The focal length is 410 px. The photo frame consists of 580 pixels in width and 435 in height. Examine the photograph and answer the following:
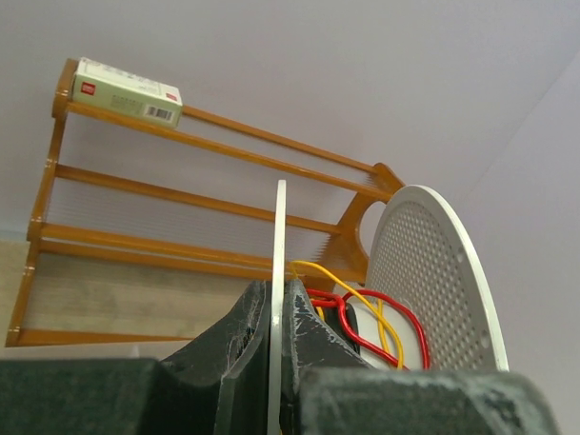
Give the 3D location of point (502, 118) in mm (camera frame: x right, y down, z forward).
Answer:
(427, -199, 807)

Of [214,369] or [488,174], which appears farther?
[488,174]

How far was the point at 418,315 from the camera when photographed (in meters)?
0.169

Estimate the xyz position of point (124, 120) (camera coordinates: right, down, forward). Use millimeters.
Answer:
(-179, -105, 445)

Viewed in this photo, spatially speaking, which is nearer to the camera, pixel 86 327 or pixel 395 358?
pixel 395 358

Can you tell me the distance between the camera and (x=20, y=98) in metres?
0.537

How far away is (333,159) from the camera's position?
0.664 meters

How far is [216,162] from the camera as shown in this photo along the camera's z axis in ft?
2.173

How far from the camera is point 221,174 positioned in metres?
0.677

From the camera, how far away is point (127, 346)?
1.656 ft

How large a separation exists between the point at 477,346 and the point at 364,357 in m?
0.053

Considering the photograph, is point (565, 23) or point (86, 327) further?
point (565, 23)

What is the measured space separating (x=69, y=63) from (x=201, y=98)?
0.618 ft

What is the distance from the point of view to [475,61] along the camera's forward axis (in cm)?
70.6

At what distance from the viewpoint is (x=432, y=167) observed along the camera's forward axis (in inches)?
32.82

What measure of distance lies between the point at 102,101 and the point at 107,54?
132 millimetres

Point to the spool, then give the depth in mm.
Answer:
(433,273), 157 mm

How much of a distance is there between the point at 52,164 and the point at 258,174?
1.006 feet
